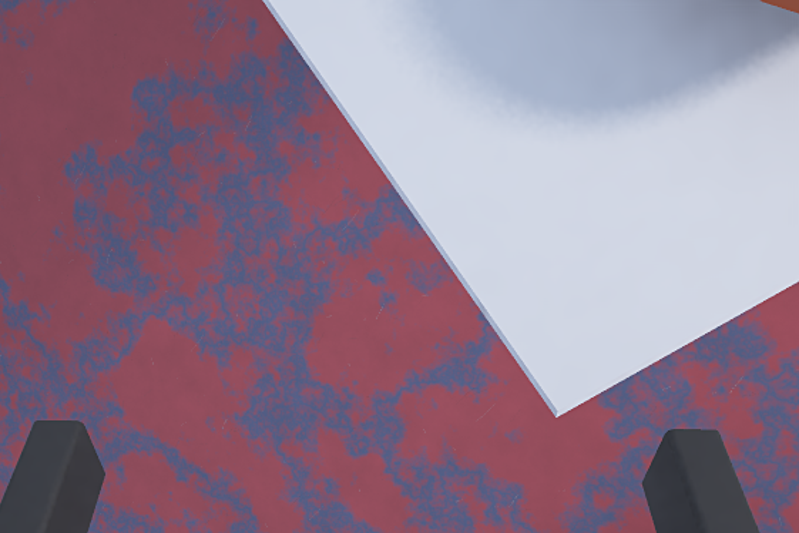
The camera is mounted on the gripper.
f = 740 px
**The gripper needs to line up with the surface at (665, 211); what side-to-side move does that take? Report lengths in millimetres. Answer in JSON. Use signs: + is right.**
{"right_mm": 76}

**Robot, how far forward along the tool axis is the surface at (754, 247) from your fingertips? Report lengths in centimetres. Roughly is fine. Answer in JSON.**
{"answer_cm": 7}

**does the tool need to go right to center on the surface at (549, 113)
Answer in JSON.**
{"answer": true}

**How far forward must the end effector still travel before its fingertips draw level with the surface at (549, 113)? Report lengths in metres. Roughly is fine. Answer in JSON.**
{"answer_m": 0.10}

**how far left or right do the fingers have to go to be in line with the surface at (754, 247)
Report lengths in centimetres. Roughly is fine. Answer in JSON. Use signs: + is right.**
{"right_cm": 10}

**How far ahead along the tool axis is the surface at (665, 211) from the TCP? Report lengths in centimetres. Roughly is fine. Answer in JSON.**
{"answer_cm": 8}

